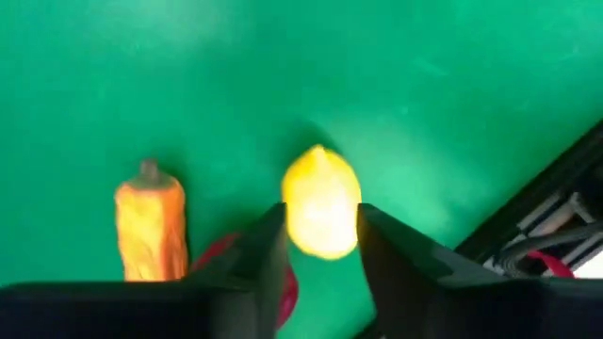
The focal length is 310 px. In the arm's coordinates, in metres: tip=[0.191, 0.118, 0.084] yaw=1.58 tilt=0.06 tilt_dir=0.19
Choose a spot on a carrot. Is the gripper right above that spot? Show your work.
Carrot: at (149, 231)
Going straight down, the gripper lands at: (318, 156)
Offset right in the image ~ -0.096 m
Offset up in the image ~ -0.042 m
Image right, in the arm's axes = (cos(yaw), sin(yaw)) = (cos(1.58), sin(1.58)) = (-0.009, 1.000)
Image up, in the arm's axes = (-sin(yaw), cos(yaw)) = (-1.000, -0.009)
Move = offset right * image right + offset up * image up = -0.096 * (-0.009, 1.000) + (-0.042) * (-1.000, -0.009) = (0.043, -0.096) m
Goal = tip + move = (0.191, 0.118) + (0.043, -0.096) = (0.234, 0.022) m
Length of the move = sqrt(0.043**2 + (-0.096)**2) = 0.105 m
Lined up (within 0.02 m)? 0.105 >= 0.02, so no
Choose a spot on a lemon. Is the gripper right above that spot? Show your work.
Lemon: at (321, 212)
Going straight down, the gripper lands at: (318, 156)
Offset right in the image ~ 0.001 m
Offset up in the image ~ -0.026 m
Image right, in the arm's axes = (cos(yaw), sin(yaw)) = (cos(1.58), sin(1.58)) = (-0.009, 1.000)
Image up, in the arm's axes = (-sin(yaw), cos(yaw)) = (-1.000, -0.009)
Move = offset right * image right + offset up * image up = 0.001 * (-0.009, 1.000) + (-0.026) * (-1.000, -0.009) = (0.026, 0.001) m
Goal = tip + move = (0.191, 0.118) + (0.026, 0.001) = (0.217, 0.119) m
Length of the move = sqrt(0.026**2 + 0.001**2) = 0.026 m
Lined up (within 0.02 m)? 0.026 >= 0.02, so no
